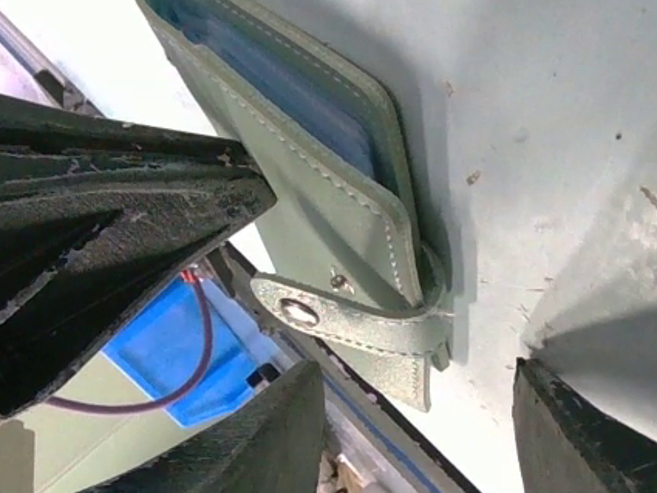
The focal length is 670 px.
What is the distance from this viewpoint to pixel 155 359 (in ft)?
2.406

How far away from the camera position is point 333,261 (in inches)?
6.17

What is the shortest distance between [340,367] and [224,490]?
280 mm

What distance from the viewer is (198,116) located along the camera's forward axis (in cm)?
23.4

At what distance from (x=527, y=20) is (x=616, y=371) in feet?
0.222

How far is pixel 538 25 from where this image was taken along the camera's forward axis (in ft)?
0.247

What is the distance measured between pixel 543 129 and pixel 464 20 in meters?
0.017

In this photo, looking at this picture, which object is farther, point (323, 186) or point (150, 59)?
point (150, 59)

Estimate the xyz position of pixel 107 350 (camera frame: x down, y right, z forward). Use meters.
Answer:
(0.105, -0.218, 0.693)

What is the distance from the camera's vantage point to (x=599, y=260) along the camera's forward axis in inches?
3.76

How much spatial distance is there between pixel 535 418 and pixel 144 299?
0.098 metres

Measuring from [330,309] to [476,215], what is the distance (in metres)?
0.050

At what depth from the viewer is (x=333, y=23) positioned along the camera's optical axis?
11.5 cm

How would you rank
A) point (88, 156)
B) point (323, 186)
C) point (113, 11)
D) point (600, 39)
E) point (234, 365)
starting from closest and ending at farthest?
point (600, 39) → point (323, 186) → point (88, 156) → point (113, 11) → point (234, 365)

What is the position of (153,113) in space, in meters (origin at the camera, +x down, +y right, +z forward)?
(-0.055, -0.072, 0.295)

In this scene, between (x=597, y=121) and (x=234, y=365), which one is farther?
(x=234, y=365)

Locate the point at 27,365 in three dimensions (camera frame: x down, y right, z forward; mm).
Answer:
(28, -69, 164)

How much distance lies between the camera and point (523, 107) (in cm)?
8.7

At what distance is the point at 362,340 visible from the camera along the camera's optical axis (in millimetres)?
157

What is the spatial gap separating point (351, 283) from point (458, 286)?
2.6 cm

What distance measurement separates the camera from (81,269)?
0.157 meters

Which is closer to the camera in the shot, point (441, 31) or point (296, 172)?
point (441, 31)

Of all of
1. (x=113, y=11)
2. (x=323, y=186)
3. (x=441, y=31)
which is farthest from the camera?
(x=113, y=11)
